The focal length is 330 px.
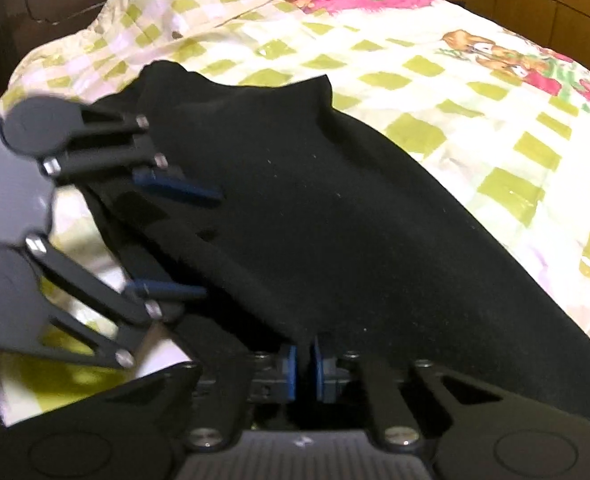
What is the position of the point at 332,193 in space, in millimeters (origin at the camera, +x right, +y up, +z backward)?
(26, 32, -226)

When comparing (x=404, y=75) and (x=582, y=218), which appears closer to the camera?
(x=582, y=218)

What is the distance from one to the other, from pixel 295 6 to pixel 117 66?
44.0cm

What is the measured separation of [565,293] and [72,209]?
1.384 ft

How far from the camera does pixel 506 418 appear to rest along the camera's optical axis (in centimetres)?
5.1

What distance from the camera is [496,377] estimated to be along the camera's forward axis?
0.138m

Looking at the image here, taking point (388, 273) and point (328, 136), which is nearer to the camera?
point (388, 273)

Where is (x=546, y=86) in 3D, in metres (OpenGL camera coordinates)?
(0.464, 0.299, -0.438)

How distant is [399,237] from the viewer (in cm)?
19.8

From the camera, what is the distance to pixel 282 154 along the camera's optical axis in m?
0.262

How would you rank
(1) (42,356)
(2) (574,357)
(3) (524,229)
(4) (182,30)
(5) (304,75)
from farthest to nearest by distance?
(4) (182,30) > (5) (304,75) > (3) (524,229) > (2) (574,357) > (1) (42,356)

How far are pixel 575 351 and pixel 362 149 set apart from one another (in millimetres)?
224

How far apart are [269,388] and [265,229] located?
0.454 ft

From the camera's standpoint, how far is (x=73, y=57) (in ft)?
1.838

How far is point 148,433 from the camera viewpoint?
2.01 inches

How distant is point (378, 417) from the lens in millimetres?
59

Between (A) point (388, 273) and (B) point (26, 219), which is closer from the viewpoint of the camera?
(B) point (26, 219)

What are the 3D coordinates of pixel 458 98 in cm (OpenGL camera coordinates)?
(21.2, 18.9, -36.9)

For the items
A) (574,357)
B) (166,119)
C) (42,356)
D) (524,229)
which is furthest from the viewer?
(166,119)

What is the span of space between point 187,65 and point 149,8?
31.2cm

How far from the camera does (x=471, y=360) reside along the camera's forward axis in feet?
0.497

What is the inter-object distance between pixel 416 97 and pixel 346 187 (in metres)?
0.225

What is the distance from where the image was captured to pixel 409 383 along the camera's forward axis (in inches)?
3.10
